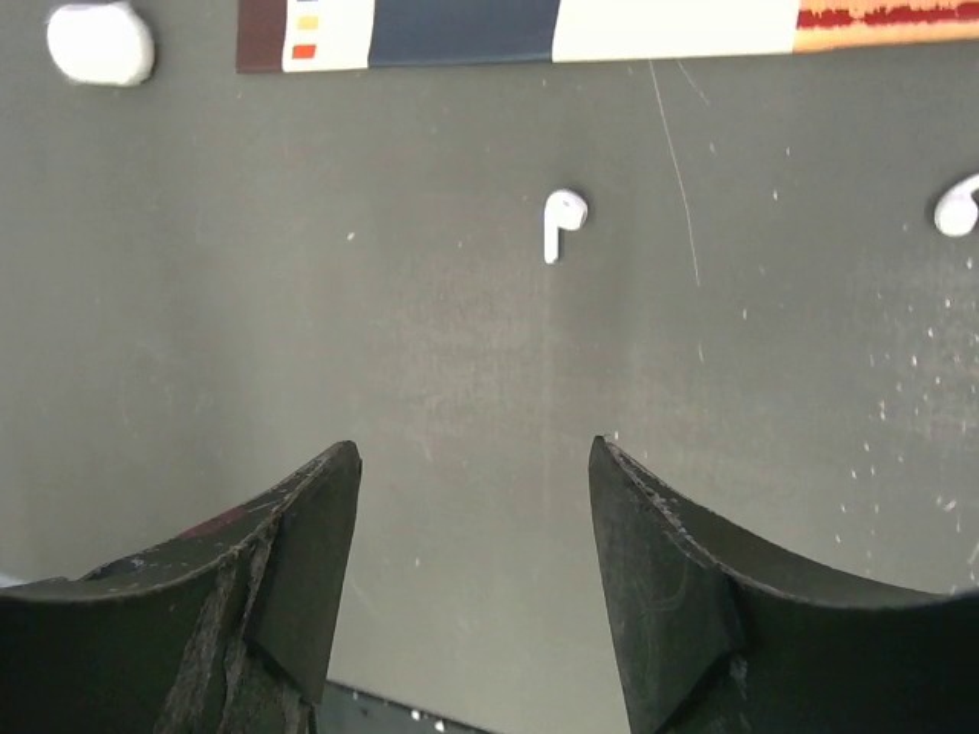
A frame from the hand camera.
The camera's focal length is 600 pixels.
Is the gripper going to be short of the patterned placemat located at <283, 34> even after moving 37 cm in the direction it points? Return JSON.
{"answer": false}
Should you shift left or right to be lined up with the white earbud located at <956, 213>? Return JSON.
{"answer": "right"}
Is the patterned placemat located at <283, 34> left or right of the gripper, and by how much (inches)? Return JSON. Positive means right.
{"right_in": -3.9}
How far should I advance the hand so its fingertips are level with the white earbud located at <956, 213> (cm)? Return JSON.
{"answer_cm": 9.6}
